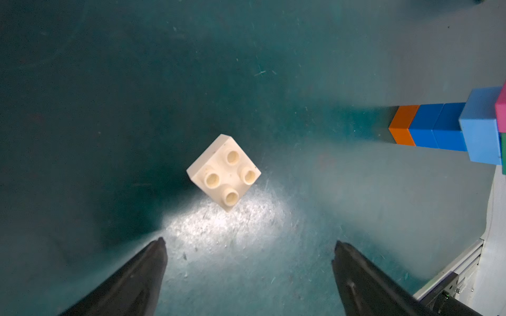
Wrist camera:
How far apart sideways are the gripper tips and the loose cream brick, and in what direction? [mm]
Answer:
left: 16 mm
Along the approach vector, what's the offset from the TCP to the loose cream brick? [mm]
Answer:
23 mm
